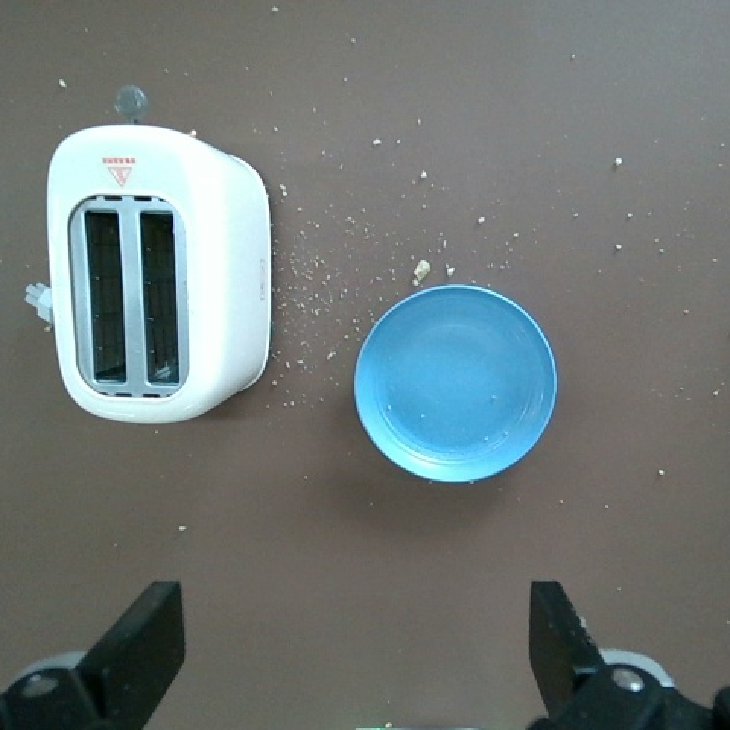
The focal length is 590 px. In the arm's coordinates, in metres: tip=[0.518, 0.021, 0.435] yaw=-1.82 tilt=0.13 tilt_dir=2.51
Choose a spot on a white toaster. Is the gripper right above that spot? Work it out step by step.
White toaster: pixel (160, 271)
Spot straight below the gripper: (406, 345)
Error right in the picture ~ -0.182 m
Error up in the picture ~ 0.082 m
Picture right, in the arm's axes = (cos(yaw), sin(yaw)) = (cos(-1.82), sin(-1.82)) = (-0.247, -0.969)
Picture up, in the arm's axes = (-sin(yaw), cos(yaw)) = (0.969, -0.247)
Move = error right * picture right + error up * picture up = -0.182 * (-0.247, -0.969) + 0.082 * (0.969, -0.247) = (0.124, 0.156) m
Target = tip + move = (0.518, 0.021) + (0.124, 0.156) = (0.642, 0.177) m
Distance to move = sqrt(0.124**2 + 0.156**2) = 0.199 m
Lined up (within 0.02 m)? 0.199 >= 0.02, so no
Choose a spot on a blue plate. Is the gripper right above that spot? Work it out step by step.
Blue plate: pixel (457, 382)
Spot straight below the gripper: (406, 345)
Error right in the picture ~ 0.050 m
Error up in the picture ~ -0.039 m
Picture right, in the arm's axes = (cos(yaw), sin(yaw)) = (cos(-1.82), sin(-1.82)) = (-0.247, -0.969)
Picture up, in the arm's axes = (-sin(yaw), cos(yaw)) = (0.969, -0.247)
Move = error right * picture right + error up * picture up = 0.050 * (-0.247, -0.969) + (-0.039) * (0.969, -0.247) = (-0.050, -0.039) m
Target = tip + move = (0.518, 0.021) + (-0.050, -0.039) = (0.468, -0.018) m
Distance to move = sqrt((-0.050)**2 + (-0.039)**2) = 0.063 m
Lined up (within 0.02 m)? 0.063 >= 0.02, so no
